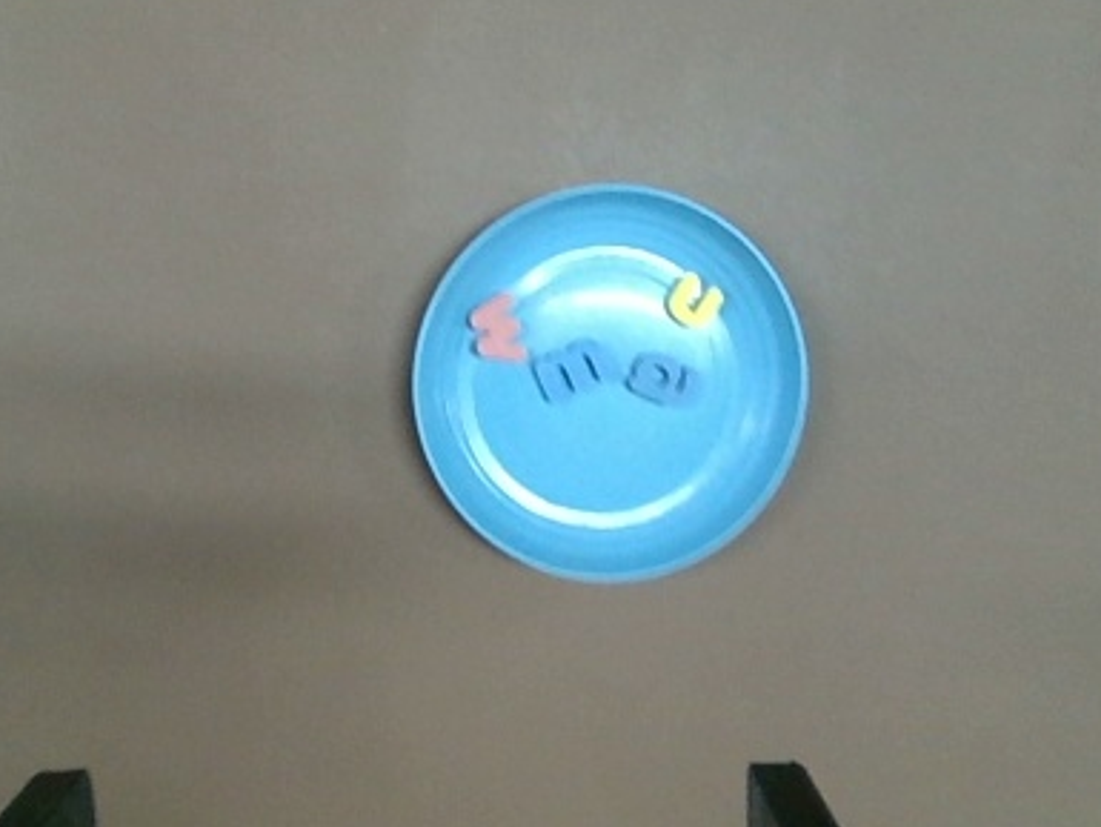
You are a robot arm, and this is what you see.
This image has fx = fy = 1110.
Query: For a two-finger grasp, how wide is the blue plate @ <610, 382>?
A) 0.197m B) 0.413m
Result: A
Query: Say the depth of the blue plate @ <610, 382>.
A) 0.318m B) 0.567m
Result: B
